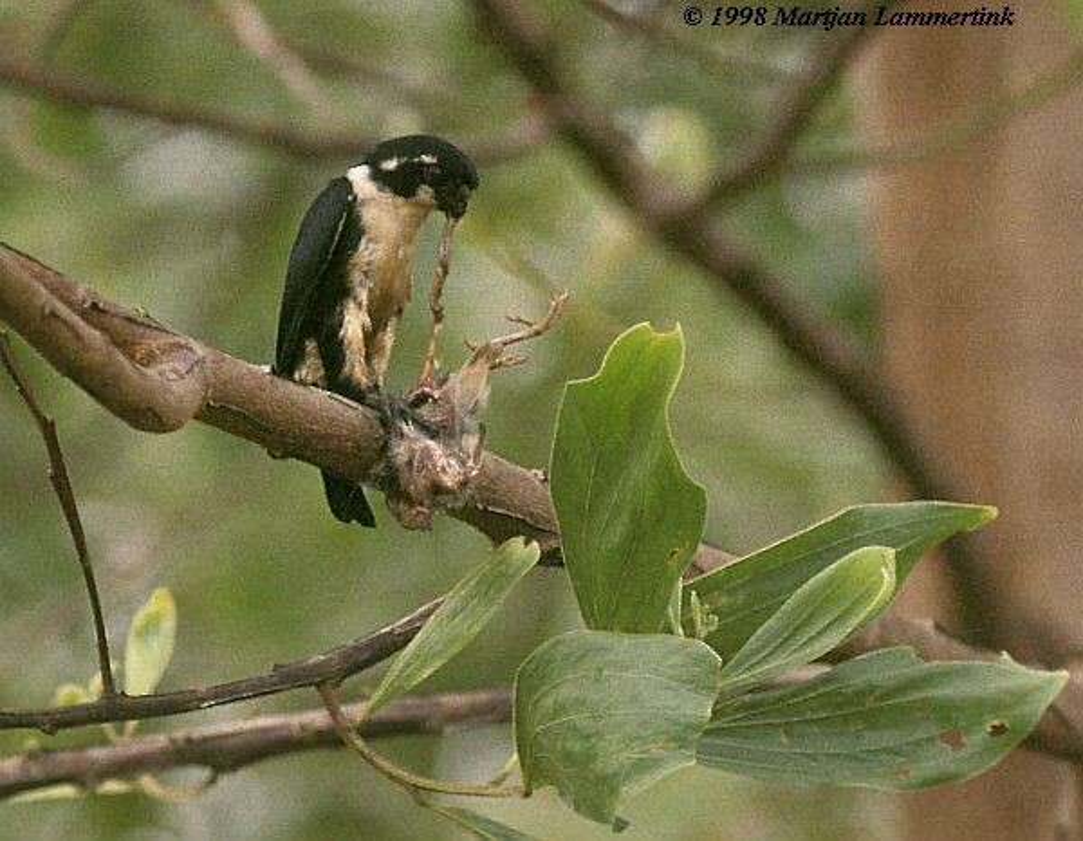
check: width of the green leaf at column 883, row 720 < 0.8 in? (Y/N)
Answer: N
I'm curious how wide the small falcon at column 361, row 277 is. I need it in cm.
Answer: roughly 5.0 cm
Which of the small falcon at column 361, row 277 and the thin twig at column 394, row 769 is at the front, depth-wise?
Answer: the thin twig
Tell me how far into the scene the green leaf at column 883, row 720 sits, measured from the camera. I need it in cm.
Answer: roughly 112.3 cm
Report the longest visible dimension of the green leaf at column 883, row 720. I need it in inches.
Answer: roughly 5.3 in
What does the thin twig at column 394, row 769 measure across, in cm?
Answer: roughly 0.6 cm
